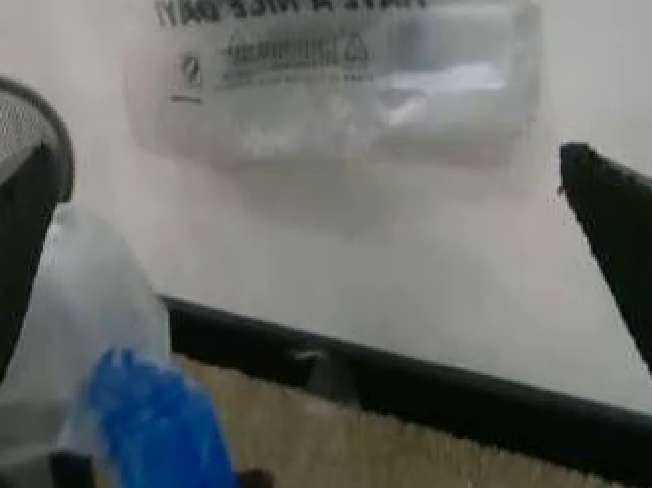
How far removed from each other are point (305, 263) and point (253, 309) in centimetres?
7.7

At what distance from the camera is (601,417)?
54.0cm

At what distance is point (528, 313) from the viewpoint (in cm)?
53.6

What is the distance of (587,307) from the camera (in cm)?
51.9

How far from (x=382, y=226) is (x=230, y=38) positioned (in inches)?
6.92

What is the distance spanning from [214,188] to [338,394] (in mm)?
184

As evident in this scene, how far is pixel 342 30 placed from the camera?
46.2 cm

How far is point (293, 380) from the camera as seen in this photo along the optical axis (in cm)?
63.1

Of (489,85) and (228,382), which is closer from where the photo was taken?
(489,85)

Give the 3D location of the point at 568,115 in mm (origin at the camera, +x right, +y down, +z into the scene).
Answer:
(166, -68, 462)

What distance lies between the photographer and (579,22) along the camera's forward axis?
43.9 centimetres

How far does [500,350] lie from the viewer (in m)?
0.557

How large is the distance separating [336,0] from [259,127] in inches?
3.72

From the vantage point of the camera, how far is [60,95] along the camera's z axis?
619 mm

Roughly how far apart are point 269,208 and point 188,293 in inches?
5.50

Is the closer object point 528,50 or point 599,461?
point 528,50

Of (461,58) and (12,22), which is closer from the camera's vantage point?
(461,58)

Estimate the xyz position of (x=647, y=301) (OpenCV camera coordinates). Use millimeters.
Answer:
(52, 7, 112)

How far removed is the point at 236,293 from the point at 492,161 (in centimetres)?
27.2

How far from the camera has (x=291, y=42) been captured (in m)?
0.469

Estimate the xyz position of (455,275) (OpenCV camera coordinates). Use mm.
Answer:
(104, 18, 544)
